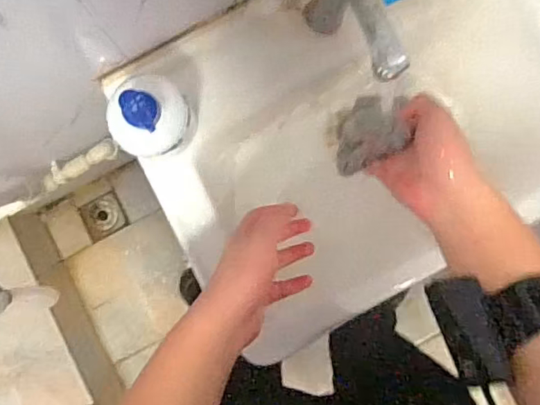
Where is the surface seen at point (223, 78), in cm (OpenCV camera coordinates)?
(-5.4, -13.9, 55.6)

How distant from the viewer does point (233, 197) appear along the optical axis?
0.606 meters

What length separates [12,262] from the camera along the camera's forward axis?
1.130m

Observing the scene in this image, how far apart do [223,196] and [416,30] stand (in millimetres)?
316

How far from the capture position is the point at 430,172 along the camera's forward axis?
0.457 meters

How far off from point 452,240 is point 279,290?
17.8cm

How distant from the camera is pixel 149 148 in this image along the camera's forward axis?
0.447m

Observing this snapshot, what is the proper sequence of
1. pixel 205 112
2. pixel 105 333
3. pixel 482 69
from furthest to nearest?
pixel 105 333, pixel 482 69, pixel 205 112

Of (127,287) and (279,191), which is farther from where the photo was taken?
(127,287)

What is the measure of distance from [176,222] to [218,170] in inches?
3.14

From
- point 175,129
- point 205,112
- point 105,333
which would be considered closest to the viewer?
point 175,129

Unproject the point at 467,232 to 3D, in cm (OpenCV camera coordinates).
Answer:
(14.8, 2.0, 42.9)

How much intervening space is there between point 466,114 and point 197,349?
0.443 meters

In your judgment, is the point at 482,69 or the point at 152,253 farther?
the point at 152,253

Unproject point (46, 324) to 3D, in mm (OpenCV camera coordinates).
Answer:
(-517, 278, 1146)

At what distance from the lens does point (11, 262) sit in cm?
112.9

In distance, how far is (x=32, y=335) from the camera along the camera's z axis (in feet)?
3.764

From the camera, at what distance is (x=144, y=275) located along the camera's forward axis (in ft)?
4.499

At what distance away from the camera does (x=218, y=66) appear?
54.9 centimetres

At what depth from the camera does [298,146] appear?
0.658 metres

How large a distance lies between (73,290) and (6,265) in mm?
232

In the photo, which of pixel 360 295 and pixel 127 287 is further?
pixel 127 287

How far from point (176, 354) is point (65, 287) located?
1032mm
